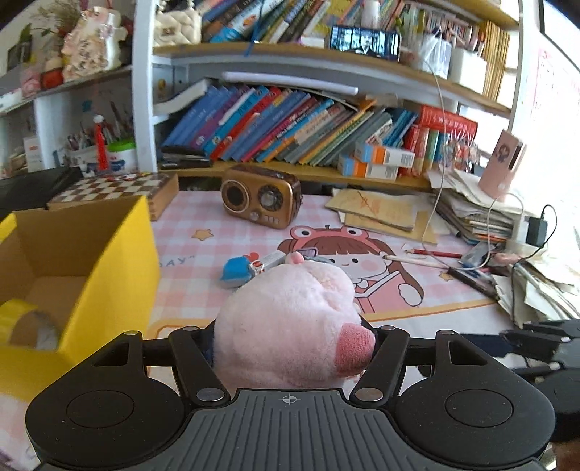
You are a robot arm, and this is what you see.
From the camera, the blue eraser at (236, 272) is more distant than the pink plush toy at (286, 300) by 21.4 centimeters.
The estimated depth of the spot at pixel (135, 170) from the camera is 60.6 centimeters.
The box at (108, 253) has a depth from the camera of 18.2 centimeters.
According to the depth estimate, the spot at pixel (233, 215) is 48.6 centimeters from the camera.
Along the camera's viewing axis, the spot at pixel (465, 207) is 47.6 centimeters out.
